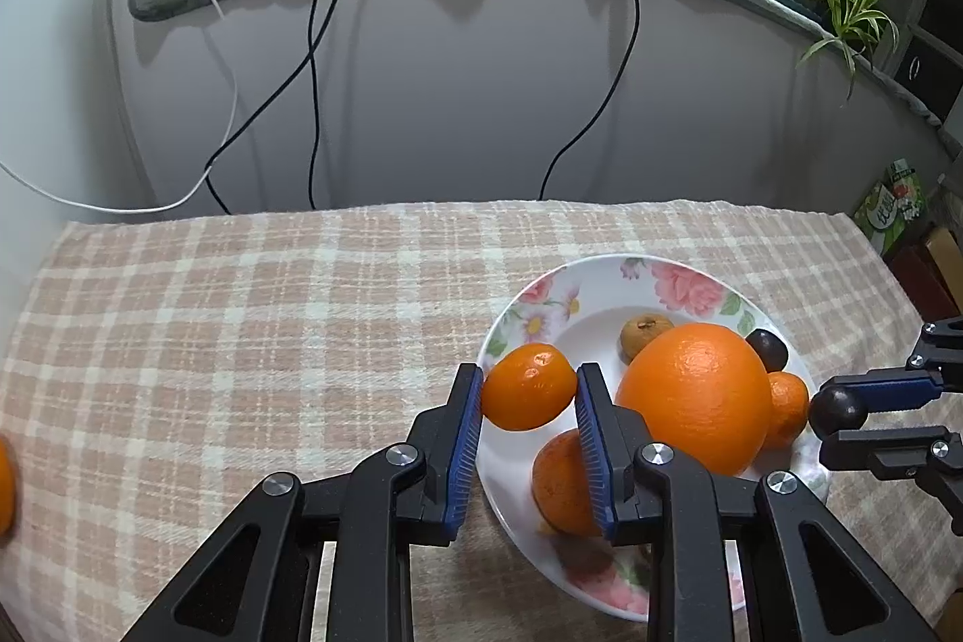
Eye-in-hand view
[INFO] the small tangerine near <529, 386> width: 0.028 meters
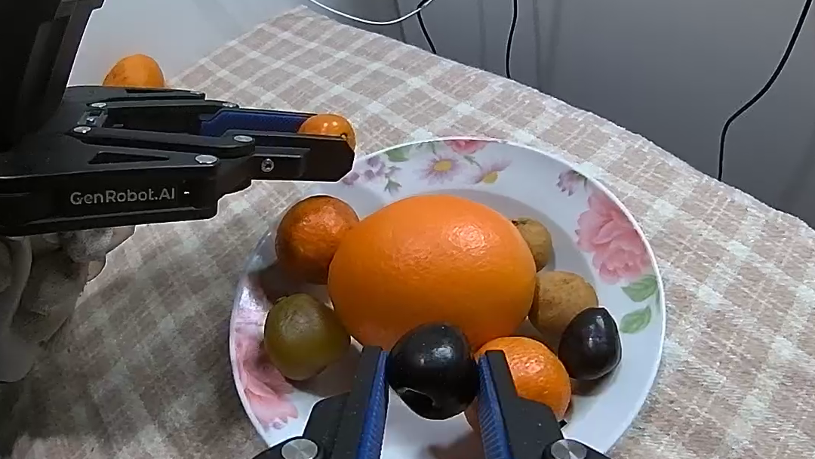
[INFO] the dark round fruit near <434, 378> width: 0.021 meters
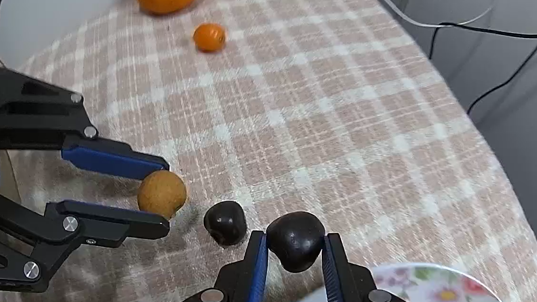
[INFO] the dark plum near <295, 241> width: 0.023 meters
